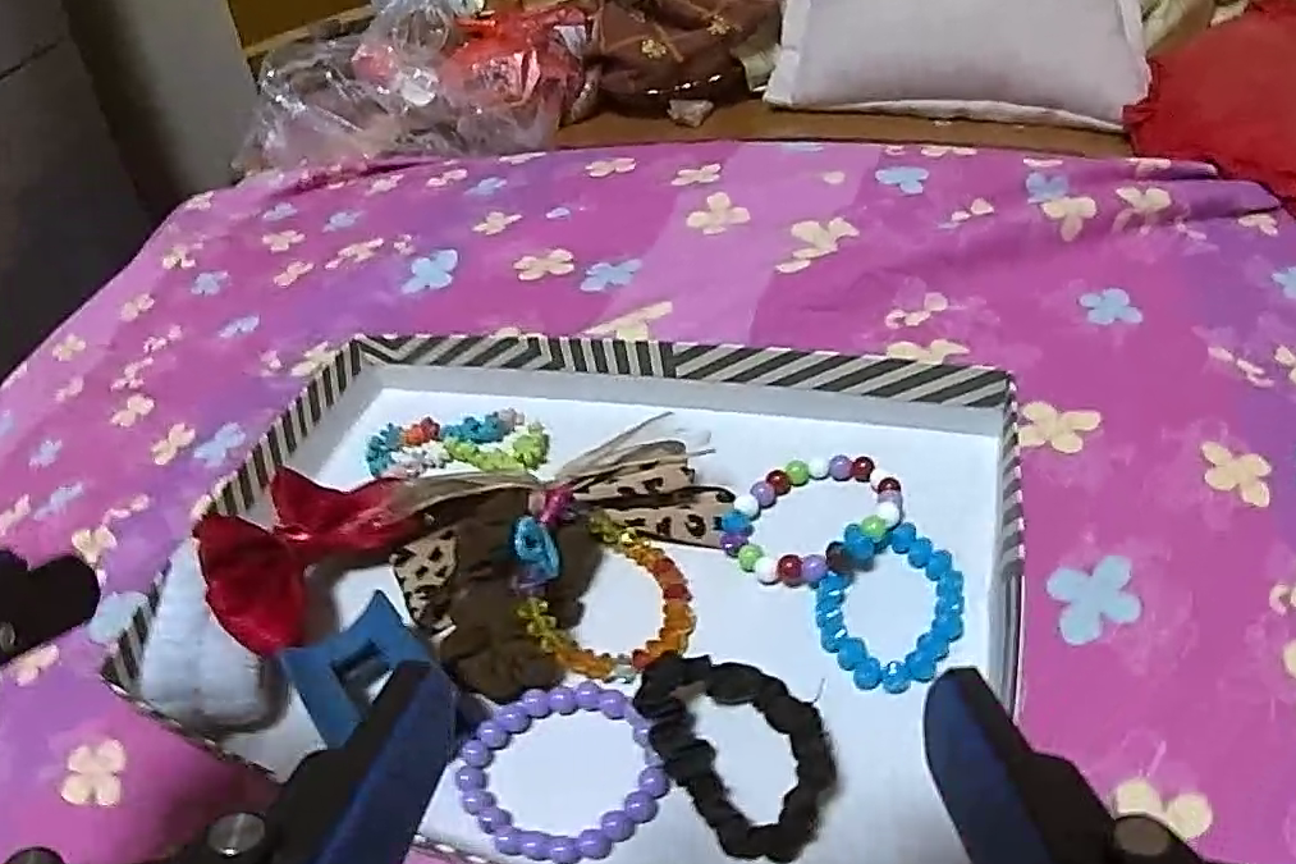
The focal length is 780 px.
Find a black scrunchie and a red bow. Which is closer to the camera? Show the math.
Black scrunchie: at (727, 681), depth ≈ 24.1 cm
Red bow: at (251, 566), depth ≈ 27.7 cm
Comparison: 24.1 < 27.7
Closer to the camera: black scrunchie
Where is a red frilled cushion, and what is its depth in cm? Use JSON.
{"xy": [1274, 92], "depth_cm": 46.9}
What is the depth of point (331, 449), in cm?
37.9
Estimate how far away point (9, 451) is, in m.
0.48
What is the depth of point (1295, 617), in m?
0.23
